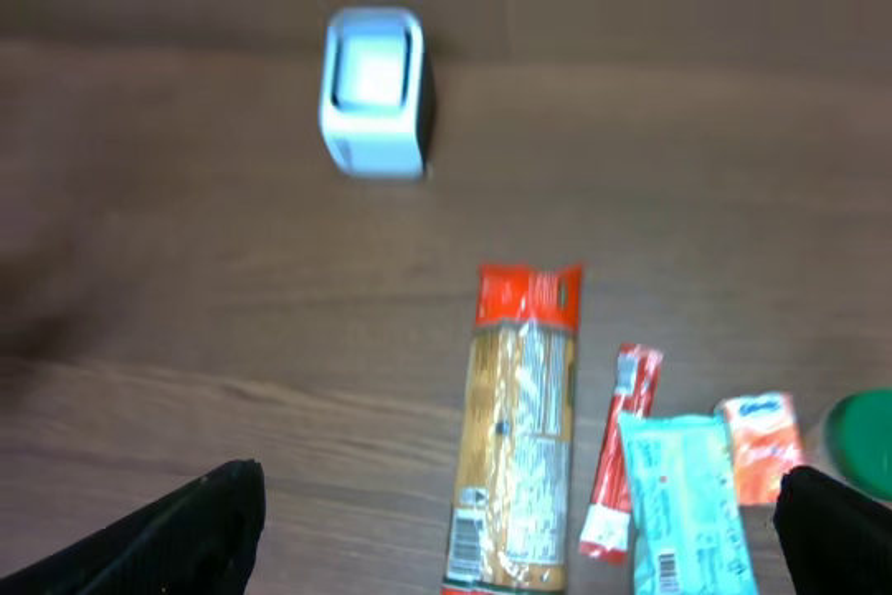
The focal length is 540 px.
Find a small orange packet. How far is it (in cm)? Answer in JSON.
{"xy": [760, 447], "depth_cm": 37.2}
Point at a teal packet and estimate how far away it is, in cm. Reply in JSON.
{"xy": [681, 503], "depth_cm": 36.4}
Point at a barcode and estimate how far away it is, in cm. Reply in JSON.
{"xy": [466, 541], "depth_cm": 36.4}
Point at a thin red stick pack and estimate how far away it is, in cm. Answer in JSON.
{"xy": [612, 481], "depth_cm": 38.6}
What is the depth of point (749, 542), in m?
0.372
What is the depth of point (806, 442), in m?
0.362
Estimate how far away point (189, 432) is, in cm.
44.0
